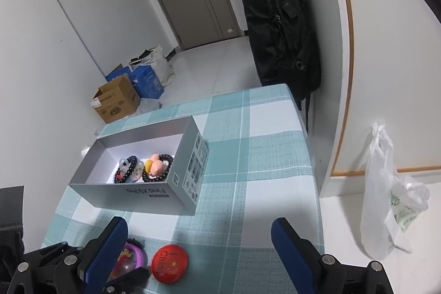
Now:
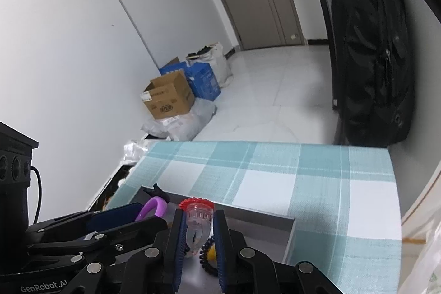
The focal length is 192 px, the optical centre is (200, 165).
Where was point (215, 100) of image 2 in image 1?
[159, 98]
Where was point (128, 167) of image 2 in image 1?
hidden
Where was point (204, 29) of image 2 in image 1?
[145, 35]
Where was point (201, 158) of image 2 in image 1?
[140, 123]
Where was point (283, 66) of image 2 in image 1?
[221, 58]
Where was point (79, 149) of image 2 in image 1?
[41, 159]
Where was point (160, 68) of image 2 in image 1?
[106, 76]
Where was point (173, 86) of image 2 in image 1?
[118, 89]
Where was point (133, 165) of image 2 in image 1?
hidden
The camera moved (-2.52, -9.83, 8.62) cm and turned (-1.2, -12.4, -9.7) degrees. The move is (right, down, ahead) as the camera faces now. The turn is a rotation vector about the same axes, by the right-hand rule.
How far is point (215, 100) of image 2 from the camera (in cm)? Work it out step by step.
Match in image 1: (159, 98)
Lens distortion: small
Corrected for the turn = (159, 98) rotated by (1.2, 12.4, 9.7) degrees = (213, 92)
Disparity in y = 92 - 100 = -8 px, too small to triangulate
Estimated depth: about 138.1 cm
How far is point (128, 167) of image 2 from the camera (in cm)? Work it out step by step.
Match in image 1: hidden, so can't triangulate
Estimated depth: about 109.8 cm
